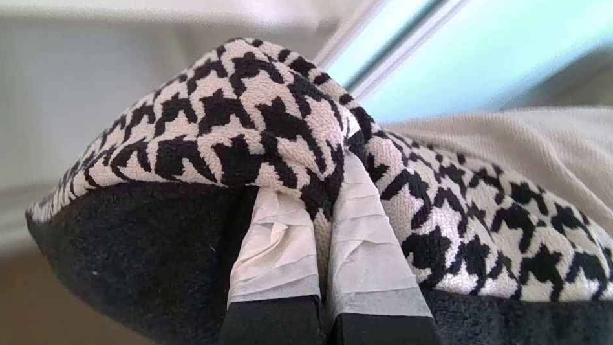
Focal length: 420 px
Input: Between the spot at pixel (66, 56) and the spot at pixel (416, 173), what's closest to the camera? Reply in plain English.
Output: Out of the spot at pixel (66, 56) and the spot at pixel (416, 173), closest to the camera is the spot at pixel (416, 173).
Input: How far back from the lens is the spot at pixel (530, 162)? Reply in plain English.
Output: Along the camera's viewing axis, the spot at pixel (530, 162) is 22.0 centimetres out.
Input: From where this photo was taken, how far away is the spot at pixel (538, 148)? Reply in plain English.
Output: The distance between the lens and the spot at pixel (538, 148) is 22.1 centimetres.
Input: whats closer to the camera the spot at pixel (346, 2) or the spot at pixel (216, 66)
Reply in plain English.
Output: Of the spot at pixel (216, 66) and the spot at pixel (346, 2), the one nearer the lens is the spot at pixel (216, 66).
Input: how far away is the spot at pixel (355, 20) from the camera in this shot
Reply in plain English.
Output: The depth of the spot at pixel (355, 20) is 67.1 centimetres.
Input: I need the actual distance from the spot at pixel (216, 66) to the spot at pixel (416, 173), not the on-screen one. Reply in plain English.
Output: The actual distance between the spot at pixel (216, 66) and the spot at pixel (416, 173) is close to 7.6 centimetres.
